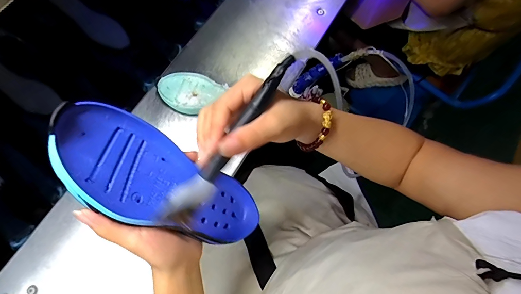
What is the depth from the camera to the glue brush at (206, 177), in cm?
24.2
